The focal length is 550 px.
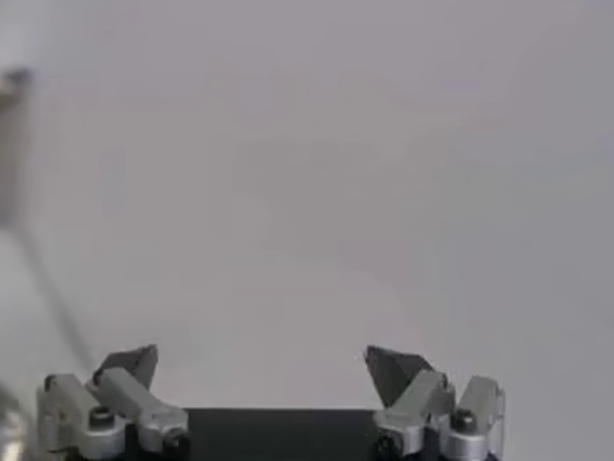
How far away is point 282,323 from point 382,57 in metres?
0.227

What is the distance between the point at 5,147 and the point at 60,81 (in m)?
0.212

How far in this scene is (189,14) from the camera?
1.772ft

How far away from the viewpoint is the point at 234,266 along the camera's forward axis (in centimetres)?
50.7

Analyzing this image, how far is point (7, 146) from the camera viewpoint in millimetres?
846

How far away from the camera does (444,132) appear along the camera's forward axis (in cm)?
36.4

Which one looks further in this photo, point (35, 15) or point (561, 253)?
point (35, 15)

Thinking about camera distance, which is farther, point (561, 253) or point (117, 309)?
point (117, 309)

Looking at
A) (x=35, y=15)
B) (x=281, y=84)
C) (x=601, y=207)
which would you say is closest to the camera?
(x=601, y=207)

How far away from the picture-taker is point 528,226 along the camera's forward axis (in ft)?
1.094

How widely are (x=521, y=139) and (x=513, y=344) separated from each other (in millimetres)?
121

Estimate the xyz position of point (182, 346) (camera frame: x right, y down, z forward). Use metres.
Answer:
(-0.132, 0.122, 0.563)

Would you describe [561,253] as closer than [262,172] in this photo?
Yes

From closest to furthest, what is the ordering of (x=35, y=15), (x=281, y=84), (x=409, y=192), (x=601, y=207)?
(x=601, y=207)
(x=409, y=192)
(x=281, y=84)
(x=35, y=15)

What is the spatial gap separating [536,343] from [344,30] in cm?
24.9

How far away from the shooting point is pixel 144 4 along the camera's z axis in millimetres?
593

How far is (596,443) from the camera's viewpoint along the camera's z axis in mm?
317

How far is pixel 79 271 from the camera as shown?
70.1 centimetres

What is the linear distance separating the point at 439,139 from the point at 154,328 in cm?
38.4

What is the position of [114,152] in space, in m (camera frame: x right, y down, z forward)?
(-0.235, -0.095, 0.641)

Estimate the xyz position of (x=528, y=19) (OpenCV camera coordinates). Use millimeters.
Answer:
(125, -121, 328)

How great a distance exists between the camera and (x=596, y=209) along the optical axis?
0.310 meters

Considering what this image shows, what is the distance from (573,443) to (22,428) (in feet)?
1.115
